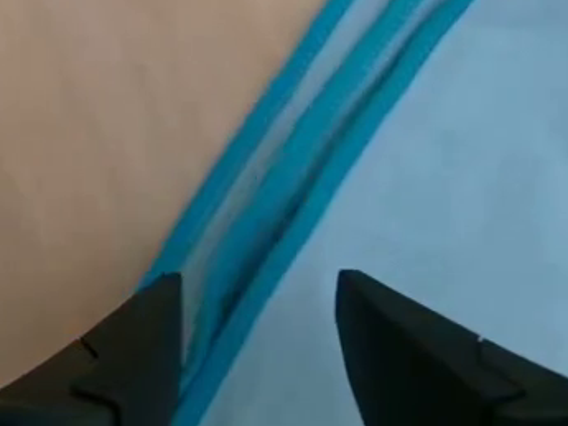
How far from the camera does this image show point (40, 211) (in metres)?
0.118

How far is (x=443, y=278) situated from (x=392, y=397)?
2.81 inches

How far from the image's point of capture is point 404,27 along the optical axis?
0.154 meters

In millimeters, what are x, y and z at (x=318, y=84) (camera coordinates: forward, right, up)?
(145, 9, 34)

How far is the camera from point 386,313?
0.087 meters

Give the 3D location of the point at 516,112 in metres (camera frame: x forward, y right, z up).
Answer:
(0.164, 0.066, 0.029)

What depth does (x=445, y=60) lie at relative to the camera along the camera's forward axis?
15.9 centimetres

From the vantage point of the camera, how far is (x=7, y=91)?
0.390 feet

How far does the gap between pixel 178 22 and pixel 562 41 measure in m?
0.117

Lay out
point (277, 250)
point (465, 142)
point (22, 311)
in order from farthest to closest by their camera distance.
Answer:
point (465, 142), point (277, 250), point (22, 311)

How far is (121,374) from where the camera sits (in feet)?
0.205

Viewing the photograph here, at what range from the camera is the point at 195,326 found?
126 mm

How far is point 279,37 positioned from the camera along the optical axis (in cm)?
14.3

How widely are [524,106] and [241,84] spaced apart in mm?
85

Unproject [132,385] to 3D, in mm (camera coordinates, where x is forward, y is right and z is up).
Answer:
(62, -18, -21)

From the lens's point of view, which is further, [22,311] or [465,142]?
[465,142]

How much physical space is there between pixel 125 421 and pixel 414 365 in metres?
0.040

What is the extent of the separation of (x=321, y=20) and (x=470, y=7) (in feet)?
0.158

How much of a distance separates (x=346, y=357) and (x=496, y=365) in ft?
0.114

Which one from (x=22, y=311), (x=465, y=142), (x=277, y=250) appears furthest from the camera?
(x=465, y=142)

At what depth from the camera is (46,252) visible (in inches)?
4.63

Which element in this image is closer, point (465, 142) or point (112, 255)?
point (112, 255)

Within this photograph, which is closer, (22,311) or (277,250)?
(22,311)
